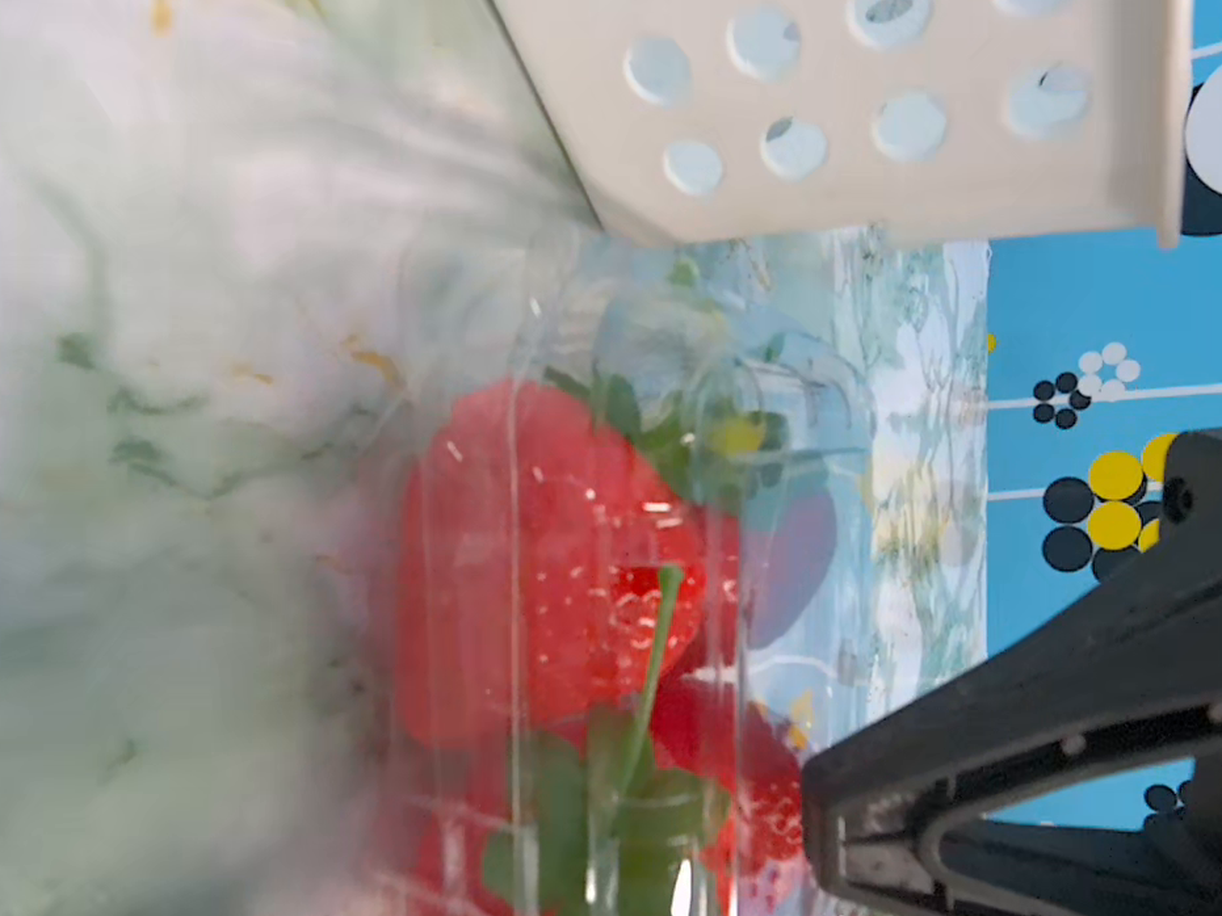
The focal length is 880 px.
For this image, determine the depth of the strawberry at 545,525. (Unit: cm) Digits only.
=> 10.3
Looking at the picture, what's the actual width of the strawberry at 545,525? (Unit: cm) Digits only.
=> 3.9
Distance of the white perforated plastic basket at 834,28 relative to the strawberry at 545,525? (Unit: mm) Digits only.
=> 69
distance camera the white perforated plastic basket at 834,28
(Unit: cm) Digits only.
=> 11.1
